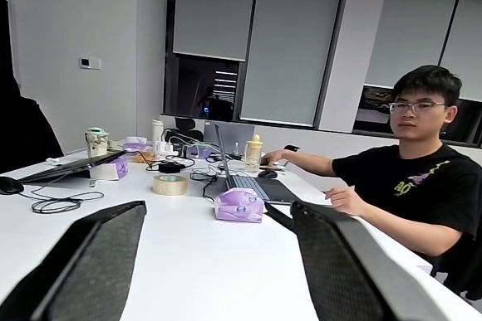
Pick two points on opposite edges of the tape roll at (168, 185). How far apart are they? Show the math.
Real span ~ 10.5 cm
Opposite edges: (153, 185), (187, 185)
Apparent span = 187 - 153 = 34 px
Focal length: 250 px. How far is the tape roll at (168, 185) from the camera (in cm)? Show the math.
Depth = focal length * real span / apparent span = 250 * 10.5 / 34 = 77.2 cm
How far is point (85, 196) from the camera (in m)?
0.703
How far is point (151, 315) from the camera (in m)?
0.320
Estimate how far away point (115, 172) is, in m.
0.863
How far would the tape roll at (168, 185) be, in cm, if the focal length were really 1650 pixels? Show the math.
Depth = focal length * real span / apparent span = 1650 * 10.5 / 34 = 509.6 cm
